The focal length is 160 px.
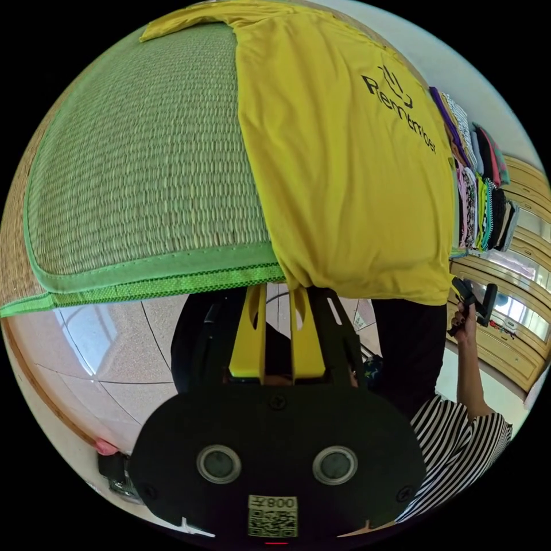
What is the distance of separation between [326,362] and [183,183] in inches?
4.55

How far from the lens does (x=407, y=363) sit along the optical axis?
0.262 meters

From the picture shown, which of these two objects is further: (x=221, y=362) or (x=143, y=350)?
(x=143, y=350)

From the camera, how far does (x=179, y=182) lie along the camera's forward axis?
0.069 meters

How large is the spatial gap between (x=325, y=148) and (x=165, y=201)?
0.363ft

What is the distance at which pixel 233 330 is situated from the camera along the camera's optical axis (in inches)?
3.05

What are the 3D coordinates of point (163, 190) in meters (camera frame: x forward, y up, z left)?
(0.066, 0.048, 0.062)

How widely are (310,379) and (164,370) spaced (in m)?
0.880

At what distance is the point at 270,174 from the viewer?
3.28 inches

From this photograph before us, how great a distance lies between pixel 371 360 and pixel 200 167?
19.75 inches

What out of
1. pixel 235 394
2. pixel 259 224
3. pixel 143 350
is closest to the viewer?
pixel 235 394

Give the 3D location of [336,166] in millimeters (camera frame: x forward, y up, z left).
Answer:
(98, 83, -43)

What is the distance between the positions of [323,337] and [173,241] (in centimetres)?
9.3

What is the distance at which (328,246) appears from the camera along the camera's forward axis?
0.109 meters

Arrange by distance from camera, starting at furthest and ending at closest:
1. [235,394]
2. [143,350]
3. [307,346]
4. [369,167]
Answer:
1. [143,350]
2. [369,167]
3. [307,346]
4. [235,394]

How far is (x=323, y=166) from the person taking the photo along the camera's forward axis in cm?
9.4

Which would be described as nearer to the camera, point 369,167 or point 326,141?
point 326,141

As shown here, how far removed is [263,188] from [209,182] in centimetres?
3.1

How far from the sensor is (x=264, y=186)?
3.28 inches

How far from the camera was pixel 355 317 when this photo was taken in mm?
984

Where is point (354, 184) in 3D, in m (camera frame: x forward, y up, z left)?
(0.109, 0.076, -0.061)

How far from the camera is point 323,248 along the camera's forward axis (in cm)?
10.7

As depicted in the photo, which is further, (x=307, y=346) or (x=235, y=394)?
(x=307, y=346)
